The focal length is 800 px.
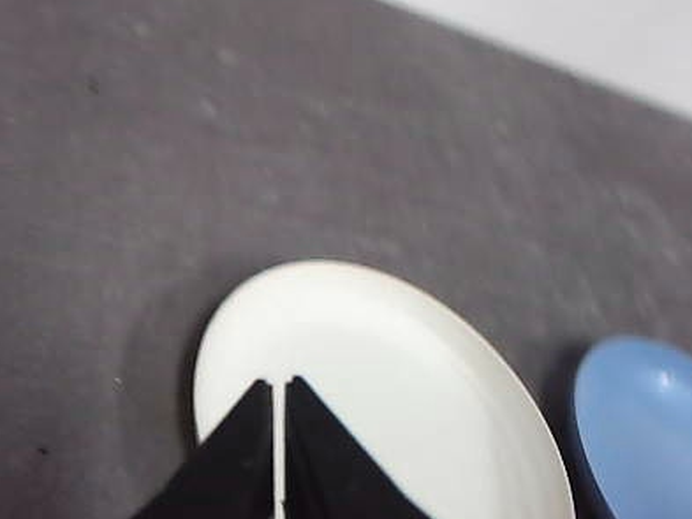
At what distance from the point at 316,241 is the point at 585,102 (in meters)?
0.469

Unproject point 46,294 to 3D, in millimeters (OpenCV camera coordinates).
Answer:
(-138, 16, 361)

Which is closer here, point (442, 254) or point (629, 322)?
point (442, 254)

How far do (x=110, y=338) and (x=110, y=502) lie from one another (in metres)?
0.078

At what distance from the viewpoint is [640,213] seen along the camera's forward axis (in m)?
0.734

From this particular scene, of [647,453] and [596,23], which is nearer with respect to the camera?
[647,453]

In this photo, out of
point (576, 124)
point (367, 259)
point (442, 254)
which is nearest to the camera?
point (367, 259)

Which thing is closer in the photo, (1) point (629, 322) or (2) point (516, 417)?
(2) point (516, 417)

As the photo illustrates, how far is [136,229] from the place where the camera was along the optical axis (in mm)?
416

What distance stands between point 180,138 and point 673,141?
2.016ft

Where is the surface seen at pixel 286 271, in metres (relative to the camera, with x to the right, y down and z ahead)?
(-0.032, 0.007, 0.422)

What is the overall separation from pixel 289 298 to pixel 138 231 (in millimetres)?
88

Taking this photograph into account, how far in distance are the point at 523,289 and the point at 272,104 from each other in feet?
0.711

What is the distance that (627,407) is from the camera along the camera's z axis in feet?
1.724

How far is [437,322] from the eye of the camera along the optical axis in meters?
0.465

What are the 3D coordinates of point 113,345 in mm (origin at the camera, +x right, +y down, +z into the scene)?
(-107, 40, 363)

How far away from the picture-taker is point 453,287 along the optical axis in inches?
20.74

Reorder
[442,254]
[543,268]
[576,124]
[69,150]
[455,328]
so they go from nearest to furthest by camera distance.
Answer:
[69,150]
[455,328]
[442,254]
[543,268]
[576,124]

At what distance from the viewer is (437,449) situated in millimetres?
424

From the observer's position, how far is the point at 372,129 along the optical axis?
0.600 m

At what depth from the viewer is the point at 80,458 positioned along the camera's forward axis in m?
0.322

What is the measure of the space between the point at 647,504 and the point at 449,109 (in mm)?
347

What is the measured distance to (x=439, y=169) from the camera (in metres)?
0.611
